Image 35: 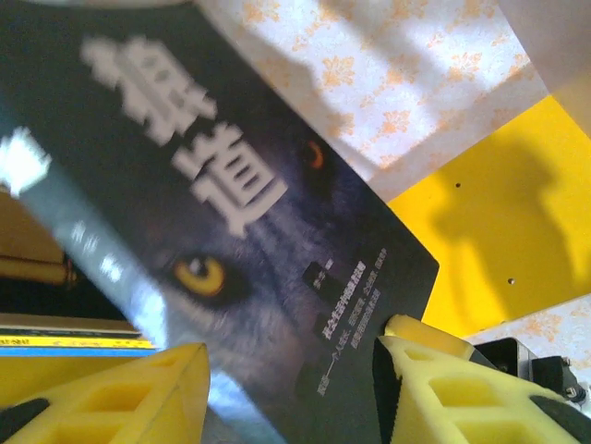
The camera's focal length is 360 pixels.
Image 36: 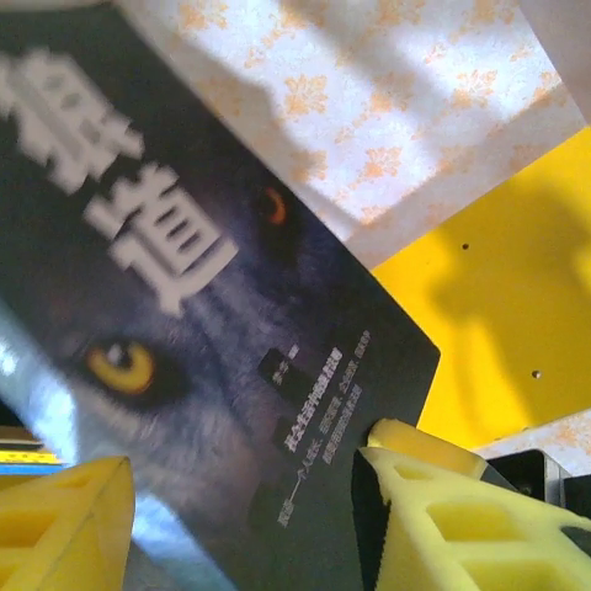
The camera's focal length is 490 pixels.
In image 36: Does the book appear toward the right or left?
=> left
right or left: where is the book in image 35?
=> left
